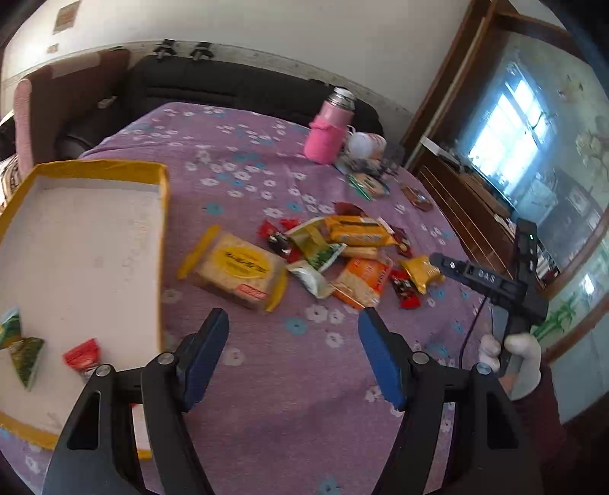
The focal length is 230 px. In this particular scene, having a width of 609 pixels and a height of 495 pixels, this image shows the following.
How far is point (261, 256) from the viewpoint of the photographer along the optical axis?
0.253 meters

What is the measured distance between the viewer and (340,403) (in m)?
0.183

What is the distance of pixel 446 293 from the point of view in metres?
0.358

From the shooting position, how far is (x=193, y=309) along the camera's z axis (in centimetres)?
20.3

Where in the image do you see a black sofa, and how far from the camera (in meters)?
(236, 87), 1.190 meters

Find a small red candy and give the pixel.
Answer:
(84, 358)

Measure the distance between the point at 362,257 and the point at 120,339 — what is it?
295 millimetres

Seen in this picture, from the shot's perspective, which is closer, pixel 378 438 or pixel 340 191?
pixel 378 438

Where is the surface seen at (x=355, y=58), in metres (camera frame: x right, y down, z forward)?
(0.464, -1.425, 1.269)

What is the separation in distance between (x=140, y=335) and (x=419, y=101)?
2273 mm

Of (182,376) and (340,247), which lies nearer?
(182,376)

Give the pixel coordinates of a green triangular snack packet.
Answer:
[27,360]

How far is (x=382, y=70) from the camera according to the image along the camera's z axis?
1330 millimetres

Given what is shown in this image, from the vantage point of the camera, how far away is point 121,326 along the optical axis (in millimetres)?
157

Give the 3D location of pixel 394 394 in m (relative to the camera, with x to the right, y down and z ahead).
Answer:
(0.035, 0.050, 0.064)

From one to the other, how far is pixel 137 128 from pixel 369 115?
1562 millimetres

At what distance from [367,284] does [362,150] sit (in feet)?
1.633

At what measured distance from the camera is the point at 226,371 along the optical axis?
6.87 inches

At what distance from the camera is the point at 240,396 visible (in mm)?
163

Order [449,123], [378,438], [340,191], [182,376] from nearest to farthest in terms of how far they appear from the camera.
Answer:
[182,376] → [378,438] → [340,191] → [449,123]

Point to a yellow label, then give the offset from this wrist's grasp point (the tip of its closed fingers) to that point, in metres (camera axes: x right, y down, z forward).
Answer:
(238, 270), offset (-0.054, -0.014, 0.098)
